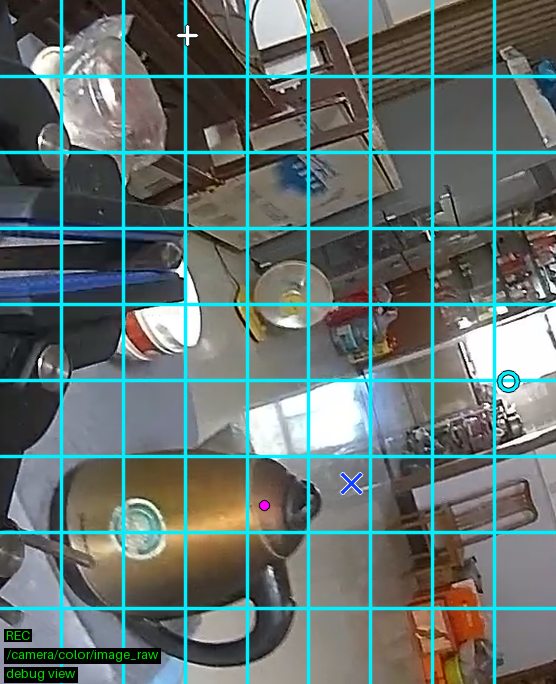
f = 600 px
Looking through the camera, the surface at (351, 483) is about 11.9 feet away.
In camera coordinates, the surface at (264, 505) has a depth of 1.6 feet.
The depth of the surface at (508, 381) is 15.2 feet.
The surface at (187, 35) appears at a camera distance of 2.6 feet.
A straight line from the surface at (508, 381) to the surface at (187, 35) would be 14.4 feet long.
